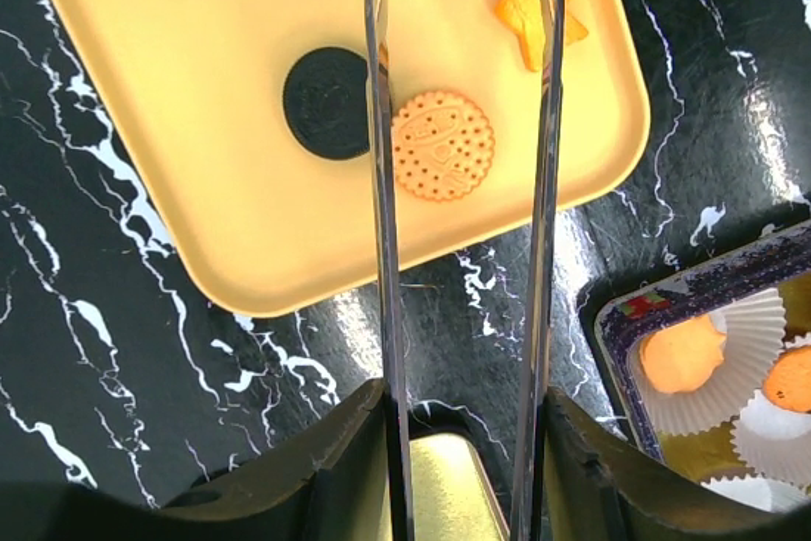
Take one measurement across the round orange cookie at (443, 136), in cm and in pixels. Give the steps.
Real size ≈ 4.7 cm
Edges: (443, 90), (443, 201)
Size in the image = 201 − 90 = 111 px
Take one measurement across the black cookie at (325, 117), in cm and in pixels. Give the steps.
Real size ≈ 4.5 cm
Edges: (324, 47), (326, 158)
Size in the image = √((326 − 324)² + (158 − 47)²) = 111 px
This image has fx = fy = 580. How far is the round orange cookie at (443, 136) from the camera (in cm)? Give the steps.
Distance = focal length × real size ÷ size in the image = 580 × 4.7 ÷ 111 = 24.6 cm
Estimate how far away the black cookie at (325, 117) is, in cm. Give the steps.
Distance = focal length × real size ÷ size in the image = 580 × 4.5 ÷ 111 = 23.5 cm
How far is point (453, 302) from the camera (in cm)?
28.3
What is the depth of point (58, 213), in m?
0.27
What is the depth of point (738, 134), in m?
0.26
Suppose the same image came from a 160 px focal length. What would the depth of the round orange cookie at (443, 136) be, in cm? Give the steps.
Distance = focal length × real size ÷ size in the image = 160 × 4.7 ÷ 111 = 6.8 cm
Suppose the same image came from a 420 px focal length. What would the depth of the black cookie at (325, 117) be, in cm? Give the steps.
Distance = focal length × real size ÷ size in the image = 420 × 4.5 ÷ 111 = 17.0 cm
